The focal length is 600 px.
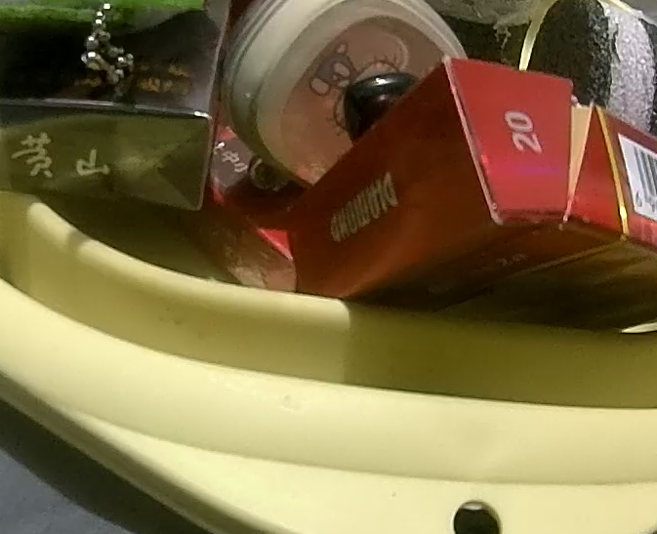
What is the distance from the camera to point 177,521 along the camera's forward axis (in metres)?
0.096

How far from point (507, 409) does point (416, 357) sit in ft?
0.063

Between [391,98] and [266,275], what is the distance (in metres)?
0.041

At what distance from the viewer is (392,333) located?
3.76 inches

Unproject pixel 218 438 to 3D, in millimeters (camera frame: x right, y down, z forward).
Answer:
(-14, 22, 75)

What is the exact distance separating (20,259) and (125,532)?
55mm

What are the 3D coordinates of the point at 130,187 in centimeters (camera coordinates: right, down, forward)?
(-3.3, -1.4, 9.7)

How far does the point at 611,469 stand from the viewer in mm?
80

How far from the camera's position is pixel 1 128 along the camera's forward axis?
0.292ft

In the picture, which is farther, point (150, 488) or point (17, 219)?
point (17, 219)

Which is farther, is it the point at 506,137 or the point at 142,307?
the point at 142,307

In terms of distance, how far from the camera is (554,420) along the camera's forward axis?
0.082 m

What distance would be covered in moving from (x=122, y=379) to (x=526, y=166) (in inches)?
2.38

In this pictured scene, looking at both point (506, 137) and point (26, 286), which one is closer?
point (506, 137)

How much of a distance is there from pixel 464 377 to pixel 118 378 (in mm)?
55

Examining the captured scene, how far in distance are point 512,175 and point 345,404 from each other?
37 mm

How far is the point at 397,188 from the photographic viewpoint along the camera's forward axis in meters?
0.087

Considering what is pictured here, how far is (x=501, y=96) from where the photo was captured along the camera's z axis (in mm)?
77

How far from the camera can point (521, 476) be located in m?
0.078

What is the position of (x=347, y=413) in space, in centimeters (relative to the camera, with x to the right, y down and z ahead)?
(0.3, 1.9, 7.8)

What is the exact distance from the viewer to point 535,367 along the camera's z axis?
0.320 feet
